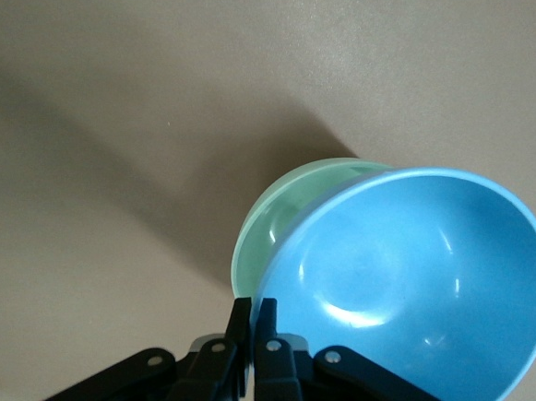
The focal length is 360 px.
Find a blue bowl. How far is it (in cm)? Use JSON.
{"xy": [413, 272], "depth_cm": 18.6}
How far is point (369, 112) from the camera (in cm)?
24.0
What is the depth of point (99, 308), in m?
0.26
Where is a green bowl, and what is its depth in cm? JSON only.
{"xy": [273, 227], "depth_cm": 22.3}
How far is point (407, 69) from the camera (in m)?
0.23
